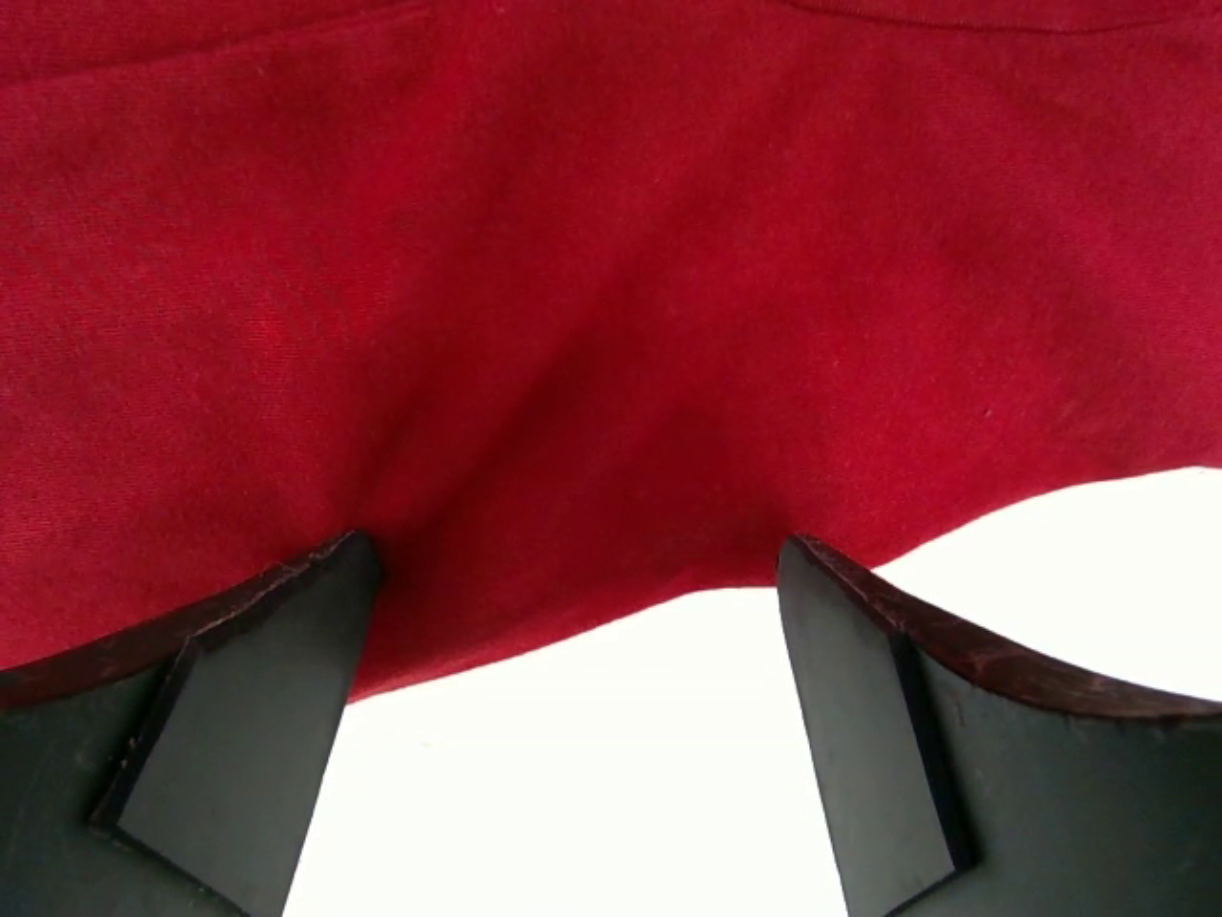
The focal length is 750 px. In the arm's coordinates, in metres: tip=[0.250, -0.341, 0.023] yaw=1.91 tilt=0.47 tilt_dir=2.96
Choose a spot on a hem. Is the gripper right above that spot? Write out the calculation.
Hem: at (631, 589)
Spot straight below the gripper: (569, 550)
Gap right in the image ≈ 0.012 m
Gap up in the image ≈ -0.010 m
Image right, in the arm's axes = (cos(yaw), sin(yaw)) = (cos(1.91), sin(1.91)) = (-0.333, 0.943)
Image up, in the arm's axes = (-sin(yaw), cos(yaw)) = (-0.943, -0.333)
Move = gap right * image right + gap up * image up = 0.012 * (-0.333, 0.943) + (-0.010) * (-0.943, -0.333) = (0.005, 0.015) m
New position = tip + move = (0.250, -0.341) + (0.005, 0.015) = (0.255, -0.326) m
Length of the move = sqrt(0.005^2 + 0.015^2) = 0.016 m
Lined up (within 0.02 m)? 0.016 < 0.02, so yes
